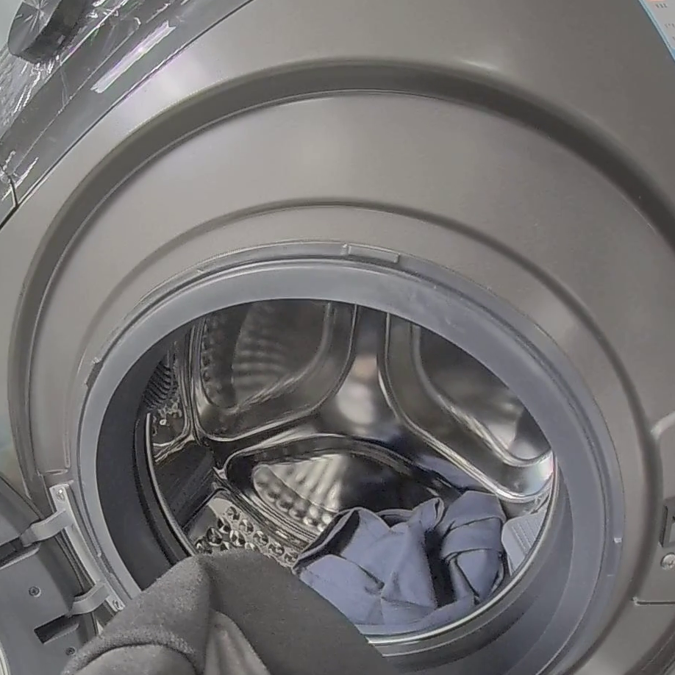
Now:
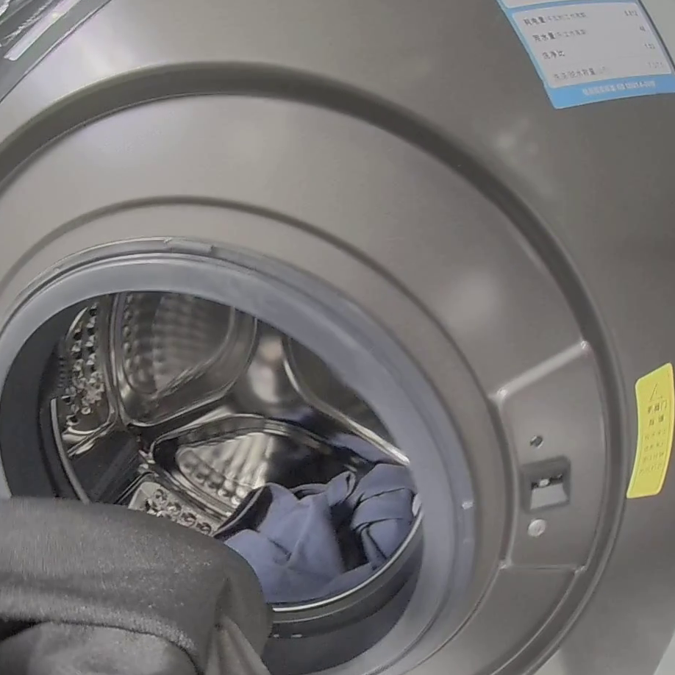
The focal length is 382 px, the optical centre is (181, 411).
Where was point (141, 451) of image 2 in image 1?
[215, 466]
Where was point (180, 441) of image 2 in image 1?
[256, 459]
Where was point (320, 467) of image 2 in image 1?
[400, 490]
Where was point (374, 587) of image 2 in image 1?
[480, 622]
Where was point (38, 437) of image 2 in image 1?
[132, 450]
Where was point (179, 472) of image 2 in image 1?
[252, 490]
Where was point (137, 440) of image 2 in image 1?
[212, 455]
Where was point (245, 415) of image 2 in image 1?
[329, 434]
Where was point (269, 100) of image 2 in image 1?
[451, 105]
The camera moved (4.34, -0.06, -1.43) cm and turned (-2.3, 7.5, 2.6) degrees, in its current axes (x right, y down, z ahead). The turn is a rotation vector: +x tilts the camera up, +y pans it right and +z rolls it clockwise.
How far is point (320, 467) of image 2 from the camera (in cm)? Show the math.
Same point in image 1: (400, 490)
Lens distortion: too large to triangulate
Depth by eye ≈ 49.1 cm
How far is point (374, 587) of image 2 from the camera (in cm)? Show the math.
Same point in image 1: (480, 622)
Lens distortion: too large to triangulate
Depth by eye ≈ 24.7 cm
